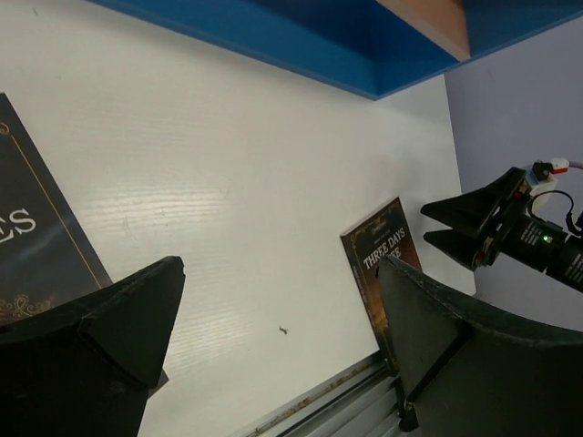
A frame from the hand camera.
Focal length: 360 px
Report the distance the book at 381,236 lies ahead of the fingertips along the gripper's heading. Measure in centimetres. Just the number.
21.0

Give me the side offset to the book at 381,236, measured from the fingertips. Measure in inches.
right 4.9

